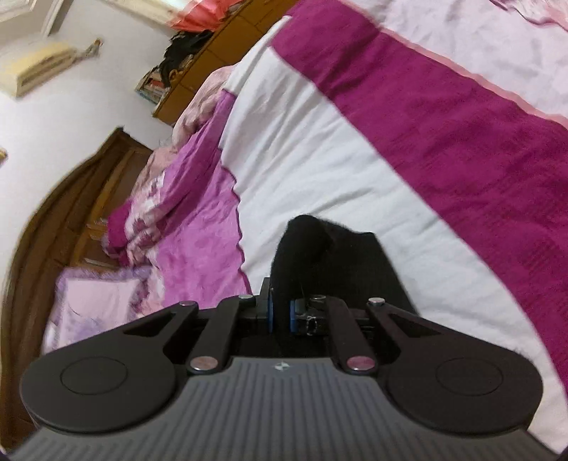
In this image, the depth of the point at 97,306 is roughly 81 centimeters.
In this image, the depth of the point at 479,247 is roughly 20 centimeters.
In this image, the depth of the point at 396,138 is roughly 33 centimeters.
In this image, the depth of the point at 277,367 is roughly 6 centimeters.
